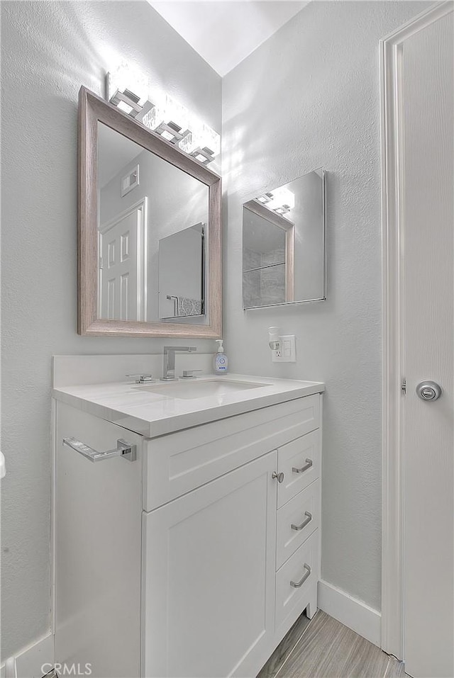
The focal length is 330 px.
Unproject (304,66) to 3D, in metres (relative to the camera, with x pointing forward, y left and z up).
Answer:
(1.42, -0.33, 1.16)

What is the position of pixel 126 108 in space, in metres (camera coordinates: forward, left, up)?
(1.30, 0.39, 0.90)

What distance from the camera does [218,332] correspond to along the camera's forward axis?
1.67m

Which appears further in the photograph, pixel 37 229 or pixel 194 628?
pixel 37 229

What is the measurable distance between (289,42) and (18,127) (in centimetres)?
122

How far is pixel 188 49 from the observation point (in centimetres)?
162

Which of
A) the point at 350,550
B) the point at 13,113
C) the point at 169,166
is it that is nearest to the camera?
the point at 13,113

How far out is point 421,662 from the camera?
3.41 feet

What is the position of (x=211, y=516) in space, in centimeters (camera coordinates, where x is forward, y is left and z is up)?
(81, 4, -44)

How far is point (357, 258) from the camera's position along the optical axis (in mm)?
1231

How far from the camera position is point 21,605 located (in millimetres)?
1019

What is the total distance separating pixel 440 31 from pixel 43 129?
4.24 feet

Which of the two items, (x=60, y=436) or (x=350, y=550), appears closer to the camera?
(x=60, y=436)

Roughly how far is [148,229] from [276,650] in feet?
5.30

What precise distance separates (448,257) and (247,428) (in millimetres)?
796

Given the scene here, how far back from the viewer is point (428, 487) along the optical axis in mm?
1038

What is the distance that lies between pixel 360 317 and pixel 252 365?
1.80 ft

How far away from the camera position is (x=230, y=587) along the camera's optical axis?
2.85ft

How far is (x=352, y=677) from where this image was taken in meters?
1.02

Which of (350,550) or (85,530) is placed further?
(350,550)

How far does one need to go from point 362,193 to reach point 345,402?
0.77 meters

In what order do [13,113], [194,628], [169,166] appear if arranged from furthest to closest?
[169,166] > [13,113] > [194,628]

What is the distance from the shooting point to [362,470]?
3.96 ft
